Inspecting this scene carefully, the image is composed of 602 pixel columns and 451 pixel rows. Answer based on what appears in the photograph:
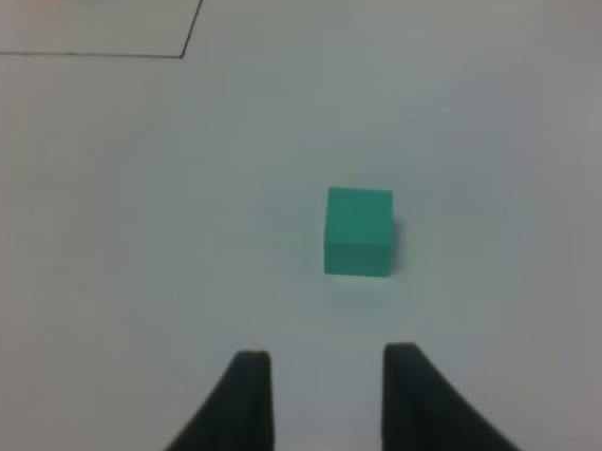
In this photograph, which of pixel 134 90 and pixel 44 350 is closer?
pixel 44 350

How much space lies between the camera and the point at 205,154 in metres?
0.468

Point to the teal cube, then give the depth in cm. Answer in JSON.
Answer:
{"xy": [360, 232], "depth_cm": 38.0}

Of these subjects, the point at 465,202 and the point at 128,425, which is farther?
the point at 465,202

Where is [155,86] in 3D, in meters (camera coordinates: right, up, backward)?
(-0.116, 0.112, -0.514)

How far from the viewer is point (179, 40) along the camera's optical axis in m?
0.547

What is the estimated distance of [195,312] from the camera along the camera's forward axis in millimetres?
390

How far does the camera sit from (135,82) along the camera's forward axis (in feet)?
1.696

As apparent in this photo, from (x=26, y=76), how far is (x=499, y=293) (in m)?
0.402

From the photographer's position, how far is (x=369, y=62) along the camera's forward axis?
0.522m

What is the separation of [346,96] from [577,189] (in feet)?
0.589

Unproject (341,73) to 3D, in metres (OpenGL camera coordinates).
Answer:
(0.033, 0.122, -0.515)

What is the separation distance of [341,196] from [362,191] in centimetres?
1.4

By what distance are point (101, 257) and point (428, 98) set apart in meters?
0.267

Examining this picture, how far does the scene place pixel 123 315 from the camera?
391 mm

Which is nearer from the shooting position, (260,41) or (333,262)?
(333,262)

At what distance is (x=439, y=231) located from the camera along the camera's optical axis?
42.0cm

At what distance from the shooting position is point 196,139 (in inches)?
18.78
